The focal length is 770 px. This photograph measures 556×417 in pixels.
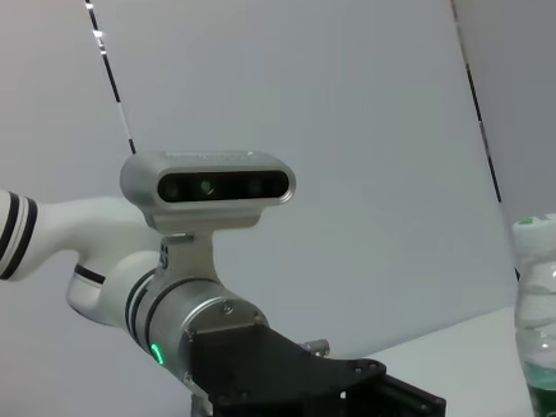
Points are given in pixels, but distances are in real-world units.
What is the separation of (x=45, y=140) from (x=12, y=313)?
0.601 ft

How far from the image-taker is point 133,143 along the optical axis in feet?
2.79

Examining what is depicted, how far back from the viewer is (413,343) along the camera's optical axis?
893 mm

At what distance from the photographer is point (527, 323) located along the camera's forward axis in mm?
455

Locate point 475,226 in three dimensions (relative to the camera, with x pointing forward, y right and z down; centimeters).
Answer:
(93.0, 24.1, 2.2)

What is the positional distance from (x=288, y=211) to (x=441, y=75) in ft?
0.81

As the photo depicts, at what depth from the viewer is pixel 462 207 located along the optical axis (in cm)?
92.6

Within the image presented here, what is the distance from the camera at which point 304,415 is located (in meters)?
0.35

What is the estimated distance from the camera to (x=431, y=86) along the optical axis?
914mm

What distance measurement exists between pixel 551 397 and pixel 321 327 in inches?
18.26

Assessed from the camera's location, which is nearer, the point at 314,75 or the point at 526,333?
the point at 526,333

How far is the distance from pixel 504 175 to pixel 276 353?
59.5 cm

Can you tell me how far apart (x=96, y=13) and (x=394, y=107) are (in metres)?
0.34

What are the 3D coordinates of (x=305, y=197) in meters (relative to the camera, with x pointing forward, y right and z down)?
(0.887, 0.031, -0.013)

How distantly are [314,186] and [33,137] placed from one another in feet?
1.00

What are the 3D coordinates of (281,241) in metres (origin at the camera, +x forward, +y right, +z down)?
(0.883, 0.004, 0.038)

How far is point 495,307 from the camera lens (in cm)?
93.6

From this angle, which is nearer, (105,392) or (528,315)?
(528,315)

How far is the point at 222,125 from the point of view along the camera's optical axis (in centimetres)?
86.6

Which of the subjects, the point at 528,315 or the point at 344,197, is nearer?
the point at 528,315

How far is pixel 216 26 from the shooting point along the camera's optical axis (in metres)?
0.86
